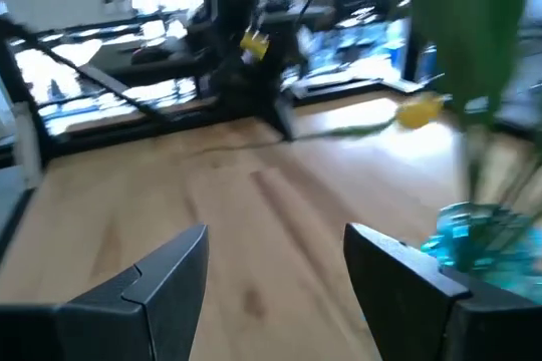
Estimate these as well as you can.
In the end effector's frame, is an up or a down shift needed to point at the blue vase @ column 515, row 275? down
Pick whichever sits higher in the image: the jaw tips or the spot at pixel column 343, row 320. the jaw tips
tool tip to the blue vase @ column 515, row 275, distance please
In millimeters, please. 137 mm
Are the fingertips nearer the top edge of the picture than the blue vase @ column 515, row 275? yes
